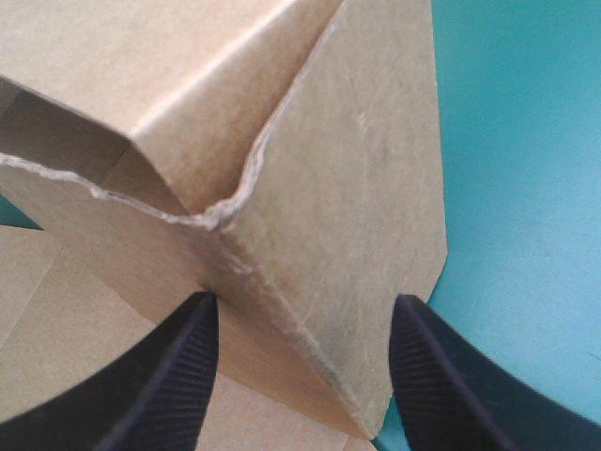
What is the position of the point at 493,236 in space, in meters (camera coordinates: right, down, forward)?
(0.105, 0.018, 0.252)

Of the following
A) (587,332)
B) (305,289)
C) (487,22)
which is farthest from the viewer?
(487,22)

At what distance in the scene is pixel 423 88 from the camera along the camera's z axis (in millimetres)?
150

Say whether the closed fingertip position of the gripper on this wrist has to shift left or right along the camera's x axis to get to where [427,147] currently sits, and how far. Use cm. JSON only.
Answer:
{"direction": "right", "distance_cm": 4.6}

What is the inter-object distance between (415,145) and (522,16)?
19.9 centimetres

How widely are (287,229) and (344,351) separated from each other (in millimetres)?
67

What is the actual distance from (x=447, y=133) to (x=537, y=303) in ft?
0.361

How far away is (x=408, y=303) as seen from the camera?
110 millimetres

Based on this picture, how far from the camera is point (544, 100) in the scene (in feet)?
0.887

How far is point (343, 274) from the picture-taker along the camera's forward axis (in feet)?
0.437

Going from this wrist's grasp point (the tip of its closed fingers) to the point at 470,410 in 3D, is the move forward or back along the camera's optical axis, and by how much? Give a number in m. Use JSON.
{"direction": "back", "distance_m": 0.051}

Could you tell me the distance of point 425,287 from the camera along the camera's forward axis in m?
0.229

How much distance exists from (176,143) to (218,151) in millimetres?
10

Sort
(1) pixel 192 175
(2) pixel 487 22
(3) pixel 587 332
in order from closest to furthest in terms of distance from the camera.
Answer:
(1) pixel 192 175 < (3) pixel 587 332 < (2) pixel 487 22

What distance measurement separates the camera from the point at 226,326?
5.97 inches

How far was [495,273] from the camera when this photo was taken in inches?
9.64

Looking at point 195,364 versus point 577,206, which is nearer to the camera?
point 195,364

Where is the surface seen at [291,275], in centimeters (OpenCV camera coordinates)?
(-0.2, 1.7, 10.6)

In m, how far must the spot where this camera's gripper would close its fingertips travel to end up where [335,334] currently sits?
0.021

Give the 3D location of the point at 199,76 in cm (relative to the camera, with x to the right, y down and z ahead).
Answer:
(-1.7, -2.1, 7.8)

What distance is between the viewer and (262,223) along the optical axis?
0.298 feet

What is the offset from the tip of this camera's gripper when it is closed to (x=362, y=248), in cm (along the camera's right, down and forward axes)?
(1.8, -1.9, 1.8)

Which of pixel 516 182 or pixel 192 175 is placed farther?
pixel 516 182

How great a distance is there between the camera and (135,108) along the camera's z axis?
75mm

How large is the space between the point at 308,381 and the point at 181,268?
0.072 metres

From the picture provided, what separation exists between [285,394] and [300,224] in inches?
5.50
